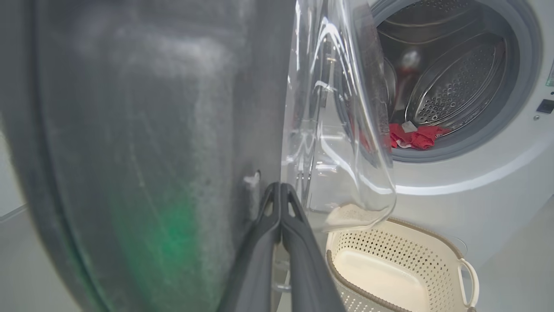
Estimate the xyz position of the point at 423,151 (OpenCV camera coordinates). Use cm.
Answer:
(31.2, -3.2, 44.9)

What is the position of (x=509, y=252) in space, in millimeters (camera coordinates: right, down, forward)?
(712, 265, 610)

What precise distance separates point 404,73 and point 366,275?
59.6cm

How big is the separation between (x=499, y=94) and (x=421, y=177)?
8.03 inches

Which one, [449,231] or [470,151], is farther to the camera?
[449,231]

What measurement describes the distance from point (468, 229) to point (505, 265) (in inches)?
11.40

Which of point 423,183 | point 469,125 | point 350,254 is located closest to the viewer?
point 469,125

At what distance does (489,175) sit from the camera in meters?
0.407

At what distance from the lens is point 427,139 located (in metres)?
0.465

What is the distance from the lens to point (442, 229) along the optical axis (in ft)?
1.626

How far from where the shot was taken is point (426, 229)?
1.674ft

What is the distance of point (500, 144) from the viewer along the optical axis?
1.249ft

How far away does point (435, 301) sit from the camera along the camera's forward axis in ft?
1.537

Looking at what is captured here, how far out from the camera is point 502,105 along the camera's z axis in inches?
13.83

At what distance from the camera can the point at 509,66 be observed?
0.326m

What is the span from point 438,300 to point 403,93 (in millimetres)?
569

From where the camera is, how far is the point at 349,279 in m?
0.539

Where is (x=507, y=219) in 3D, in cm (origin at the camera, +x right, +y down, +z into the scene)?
(48.5, 11.3, 42.3)

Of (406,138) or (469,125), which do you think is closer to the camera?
(469,125)

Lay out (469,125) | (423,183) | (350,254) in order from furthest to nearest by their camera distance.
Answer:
(350,254)
(423,183)
(469,125)

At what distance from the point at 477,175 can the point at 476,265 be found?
0.264 metres

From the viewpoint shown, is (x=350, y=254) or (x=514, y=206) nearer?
(x=514, y=206)

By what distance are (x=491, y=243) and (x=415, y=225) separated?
16.4 centimetres
